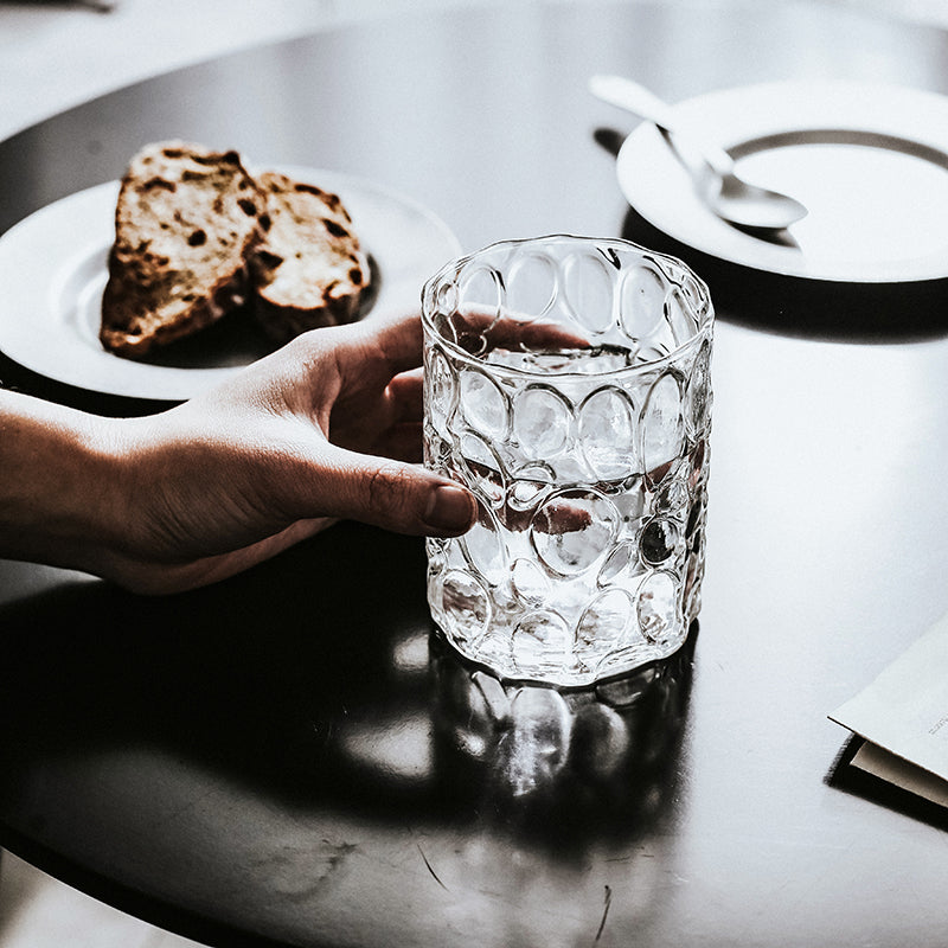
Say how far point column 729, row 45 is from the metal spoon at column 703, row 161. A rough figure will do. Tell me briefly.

Looks like 175 millimetres.

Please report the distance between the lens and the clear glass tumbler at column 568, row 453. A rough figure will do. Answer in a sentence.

It's about 519 millimetres away.

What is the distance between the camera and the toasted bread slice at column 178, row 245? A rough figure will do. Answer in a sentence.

I'd estimate 768 millimetres.

